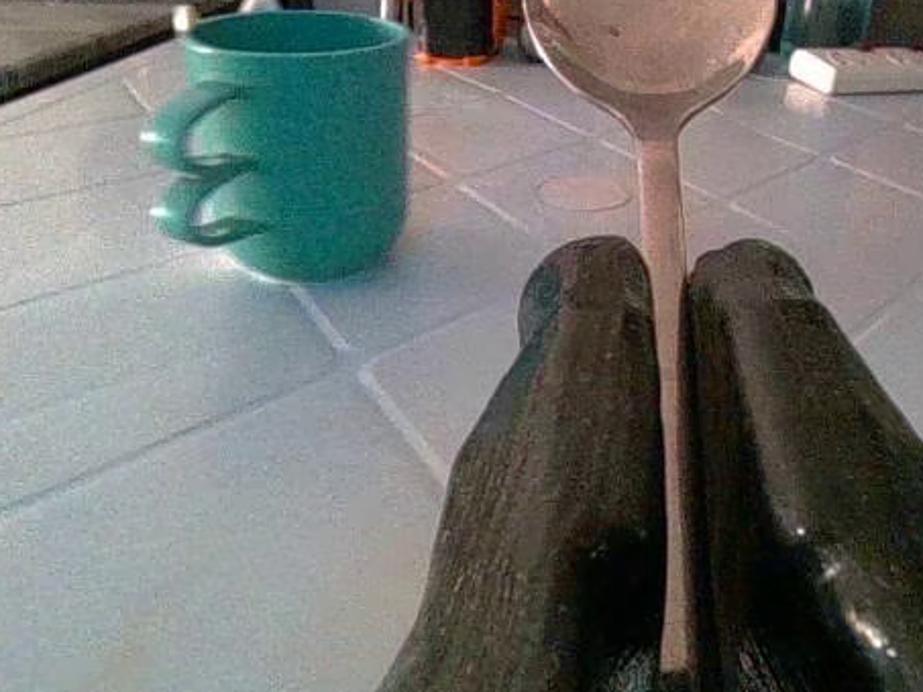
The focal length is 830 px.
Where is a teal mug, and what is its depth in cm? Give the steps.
Pixel: (284, 133)
Endpoints: (143, 144), (406, 147)
Apparent size = √((406 − 143)² + (147 − 144)²) = 263 px
True size ≈ 9.0 cm
Depth = focal length × true size ÷ apparent size = 830 × 9.0 ÷ 263 = 28.4 cm
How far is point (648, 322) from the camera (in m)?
0.081
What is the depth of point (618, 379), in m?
0.069
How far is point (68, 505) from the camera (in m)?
0.209
